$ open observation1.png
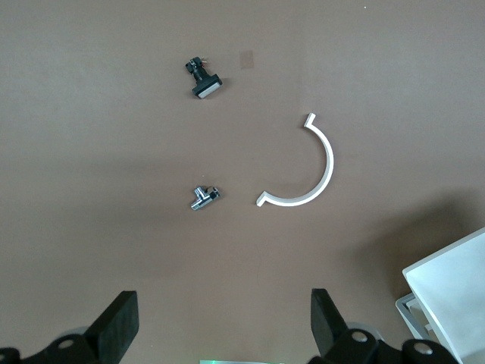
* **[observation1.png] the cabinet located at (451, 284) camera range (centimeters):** 45.4
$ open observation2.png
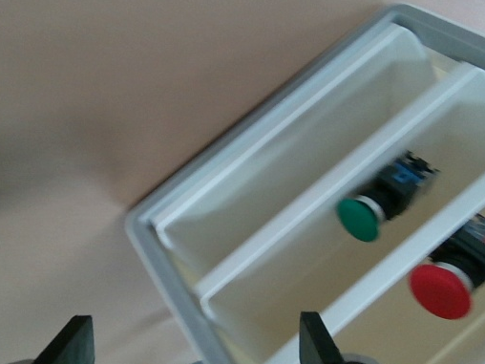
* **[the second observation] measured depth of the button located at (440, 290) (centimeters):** 24.3
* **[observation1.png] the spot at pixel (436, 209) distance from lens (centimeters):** 56.5
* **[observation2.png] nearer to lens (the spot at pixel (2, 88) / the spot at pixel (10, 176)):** spot at pixel (2, 88)
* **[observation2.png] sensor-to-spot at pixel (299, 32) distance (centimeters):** 27.0
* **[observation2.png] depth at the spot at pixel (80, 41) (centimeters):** 18.4
